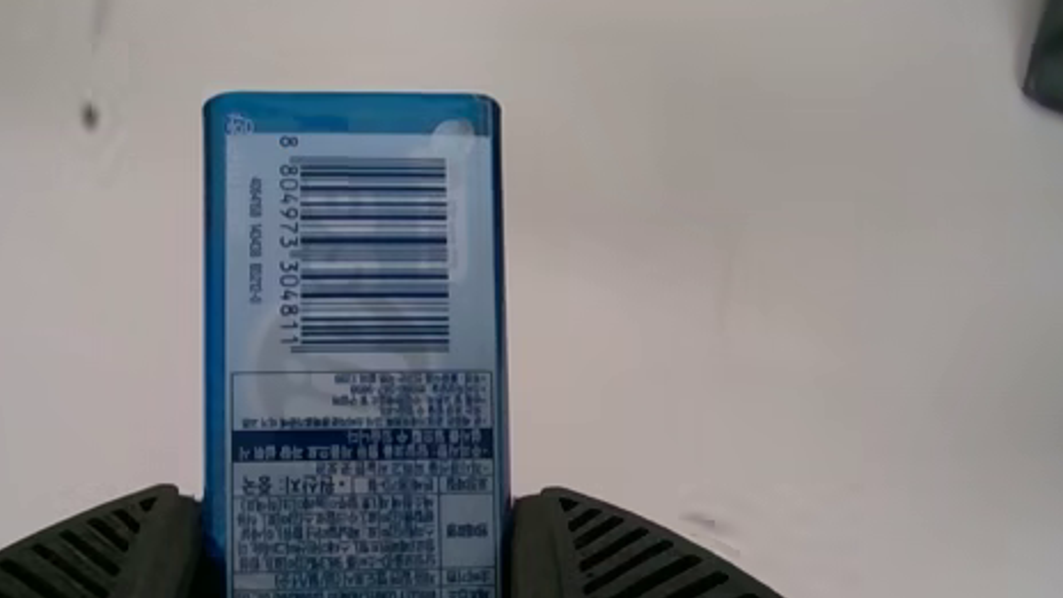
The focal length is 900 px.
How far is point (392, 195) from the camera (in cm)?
11.8
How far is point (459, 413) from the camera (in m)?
0.12
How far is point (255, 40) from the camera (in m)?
0.29
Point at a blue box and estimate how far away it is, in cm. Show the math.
Pixel: (360, 390)
Endpoints: (205, 392), (505, 392)
Span in the image = 505 - 205 = 300 px
Physical span: about 3.9 cm
Distance from the camera = focal length * physical span / span in the image = 900 * 3.9 / 300 = 11.7 cm
